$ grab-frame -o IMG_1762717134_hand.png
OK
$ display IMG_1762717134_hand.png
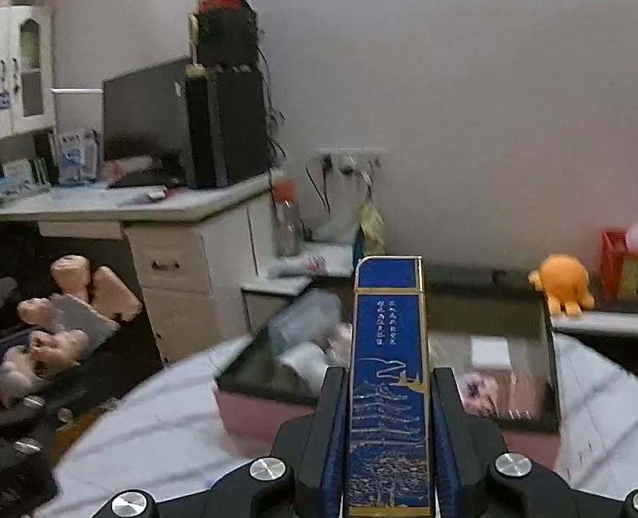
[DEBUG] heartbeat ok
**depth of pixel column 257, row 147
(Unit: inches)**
59.2in.

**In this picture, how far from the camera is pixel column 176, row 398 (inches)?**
17.1in.

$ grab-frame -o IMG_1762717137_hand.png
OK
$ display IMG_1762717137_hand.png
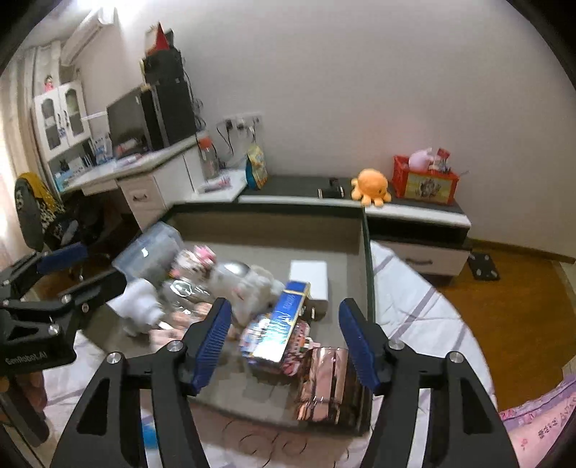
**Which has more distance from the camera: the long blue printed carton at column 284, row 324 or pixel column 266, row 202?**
Pixel column 266, row 202.

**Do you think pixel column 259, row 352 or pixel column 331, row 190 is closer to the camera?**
Pixel column 259, row 352.

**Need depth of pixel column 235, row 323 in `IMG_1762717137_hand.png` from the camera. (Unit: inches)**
7.4in.

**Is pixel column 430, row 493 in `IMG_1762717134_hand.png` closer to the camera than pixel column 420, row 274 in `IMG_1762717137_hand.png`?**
Yes.

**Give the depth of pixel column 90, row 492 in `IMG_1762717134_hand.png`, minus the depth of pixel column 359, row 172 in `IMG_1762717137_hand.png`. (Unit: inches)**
-33.0in.

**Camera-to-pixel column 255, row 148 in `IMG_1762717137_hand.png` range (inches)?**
44.5in.

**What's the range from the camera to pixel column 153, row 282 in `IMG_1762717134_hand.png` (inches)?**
53.2in.

